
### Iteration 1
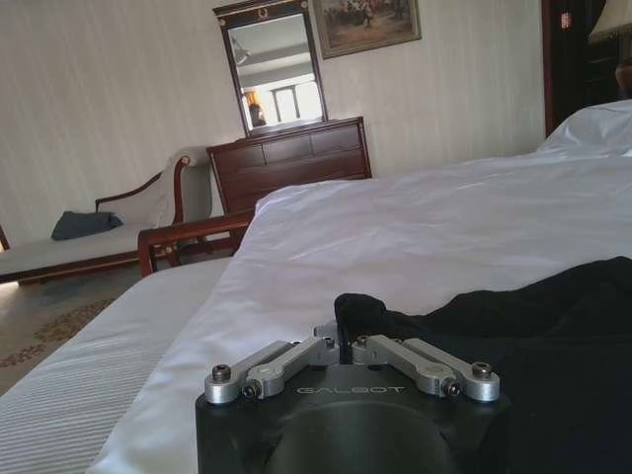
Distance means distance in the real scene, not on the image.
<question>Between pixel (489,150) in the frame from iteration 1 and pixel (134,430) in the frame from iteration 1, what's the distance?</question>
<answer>3.54 metres</answer>

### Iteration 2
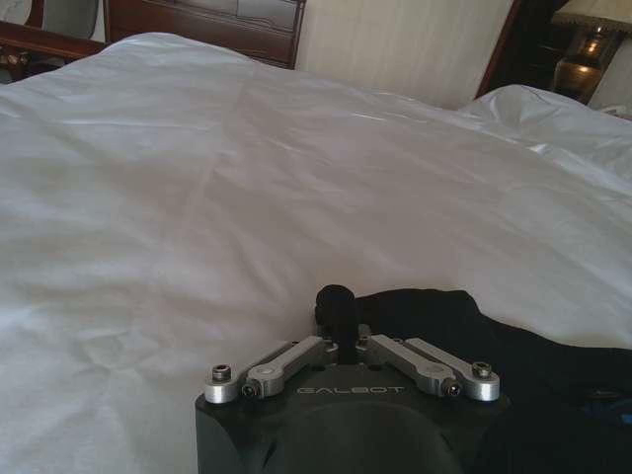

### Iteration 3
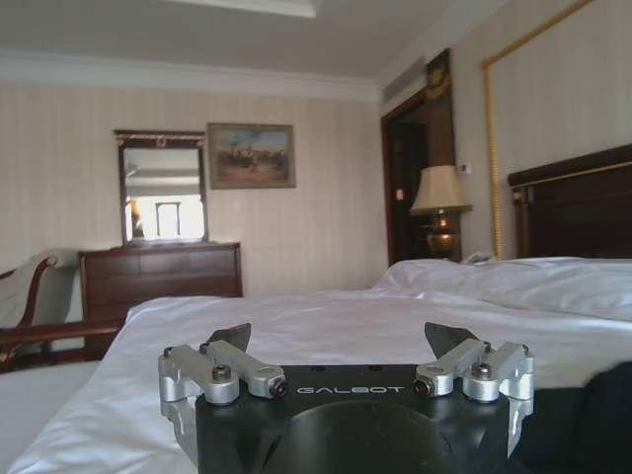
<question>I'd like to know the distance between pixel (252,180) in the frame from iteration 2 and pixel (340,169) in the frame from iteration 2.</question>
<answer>0.13 metres</answer>
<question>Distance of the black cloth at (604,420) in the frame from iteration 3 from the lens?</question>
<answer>0.40 metres</answer>
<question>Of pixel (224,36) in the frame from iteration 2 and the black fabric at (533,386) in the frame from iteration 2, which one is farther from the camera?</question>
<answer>pixel (224,36) in the frame from iteration 2</answer>
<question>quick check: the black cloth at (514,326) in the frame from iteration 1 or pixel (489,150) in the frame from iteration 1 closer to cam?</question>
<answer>the black cloth at (514,326) in the frame from iteration 1</answer>
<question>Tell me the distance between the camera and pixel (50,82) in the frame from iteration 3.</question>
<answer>3.15 metres</answer>
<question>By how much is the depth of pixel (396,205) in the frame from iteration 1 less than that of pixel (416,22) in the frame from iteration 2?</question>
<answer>2.08 metres</answer>
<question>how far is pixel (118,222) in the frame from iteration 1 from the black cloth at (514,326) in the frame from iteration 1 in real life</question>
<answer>3.48 metres</answer>
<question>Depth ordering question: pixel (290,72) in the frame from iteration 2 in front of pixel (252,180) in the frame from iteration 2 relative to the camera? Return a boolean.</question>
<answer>false</answer>
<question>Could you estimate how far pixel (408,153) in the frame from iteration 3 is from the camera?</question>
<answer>3.92 metres</answer>
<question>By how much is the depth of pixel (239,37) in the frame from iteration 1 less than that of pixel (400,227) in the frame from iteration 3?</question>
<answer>0.88 metres</answer>
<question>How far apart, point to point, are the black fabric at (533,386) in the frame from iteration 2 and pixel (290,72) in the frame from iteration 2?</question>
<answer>0.97 metres</answer>
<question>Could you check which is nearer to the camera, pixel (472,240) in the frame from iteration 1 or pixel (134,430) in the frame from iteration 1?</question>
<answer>pixel (134,430) in the frame from iteration 1</answer>
